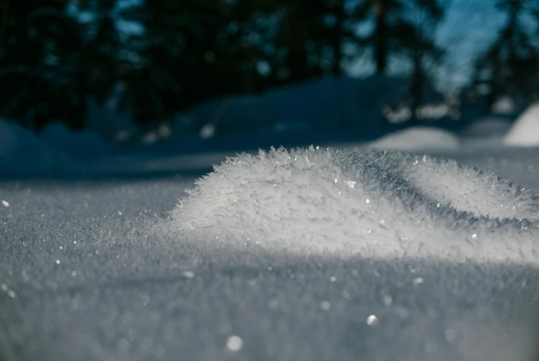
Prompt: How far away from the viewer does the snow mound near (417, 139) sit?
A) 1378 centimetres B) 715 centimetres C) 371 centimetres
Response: C

